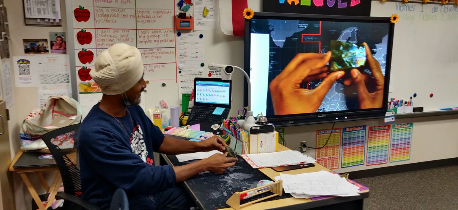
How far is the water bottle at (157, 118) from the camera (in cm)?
257.6
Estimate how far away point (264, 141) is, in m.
2.004
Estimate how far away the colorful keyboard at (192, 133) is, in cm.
234.0
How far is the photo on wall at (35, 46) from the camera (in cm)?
244.9
